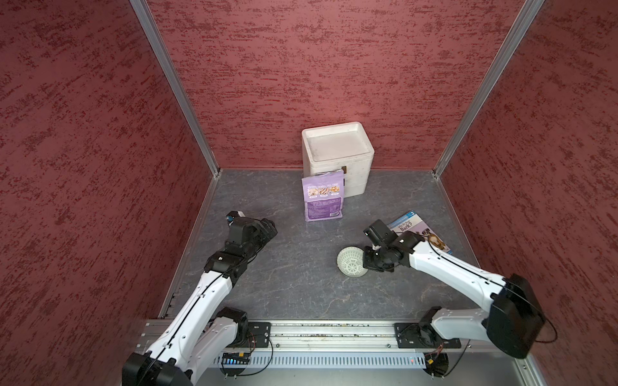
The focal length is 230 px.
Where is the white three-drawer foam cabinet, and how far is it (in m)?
(349, 148), 0.989 m
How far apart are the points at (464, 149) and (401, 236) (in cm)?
71.5
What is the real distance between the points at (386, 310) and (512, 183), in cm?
61.8
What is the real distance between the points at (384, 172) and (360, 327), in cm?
75.0
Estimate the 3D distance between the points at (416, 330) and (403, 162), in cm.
78.0
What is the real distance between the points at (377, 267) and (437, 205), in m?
0.556
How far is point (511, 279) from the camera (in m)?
0.442
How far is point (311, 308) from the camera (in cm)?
80.8
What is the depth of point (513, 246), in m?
0.799
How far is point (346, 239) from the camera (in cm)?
98.2
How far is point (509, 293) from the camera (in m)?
0.428
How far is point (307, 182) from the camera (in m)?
0.917
